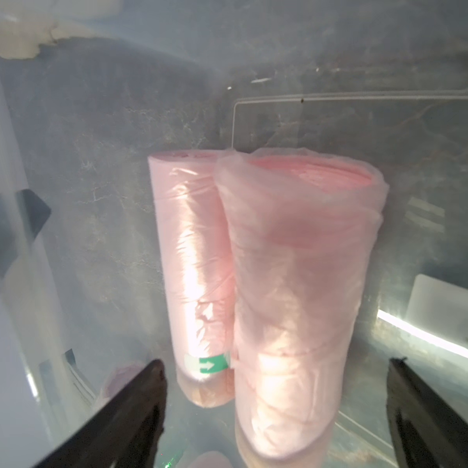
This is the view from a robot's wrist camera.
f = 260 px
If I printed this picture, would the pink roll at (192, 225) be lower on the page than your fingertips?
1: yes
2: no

2

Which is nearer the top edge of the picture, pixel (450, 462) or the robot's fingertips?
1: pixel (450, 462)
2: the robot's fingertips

2

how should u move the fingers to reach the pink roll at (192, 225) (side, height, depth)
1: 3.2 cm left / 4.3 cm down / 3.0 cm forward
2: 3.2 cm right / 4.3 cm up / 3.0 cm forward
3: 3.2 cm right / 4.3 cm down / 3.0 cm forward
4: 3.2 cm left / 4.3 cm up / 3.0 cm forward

4

